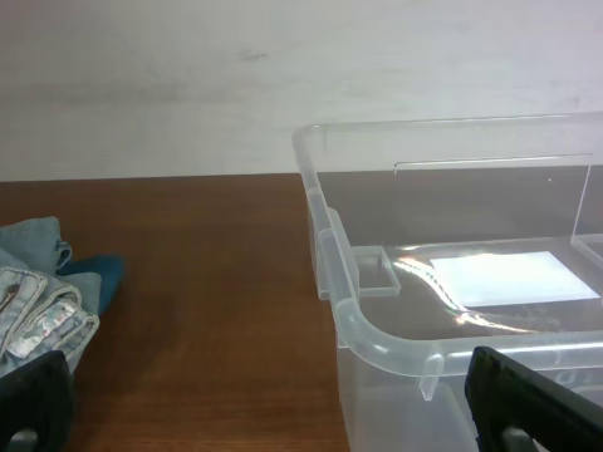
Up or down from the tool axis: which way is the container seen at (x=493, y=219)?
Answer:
Down.
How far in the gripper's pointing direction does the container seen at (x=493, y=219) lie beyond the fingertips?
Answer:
313 mm.
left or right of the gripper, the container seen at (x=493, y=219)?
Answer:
Right.
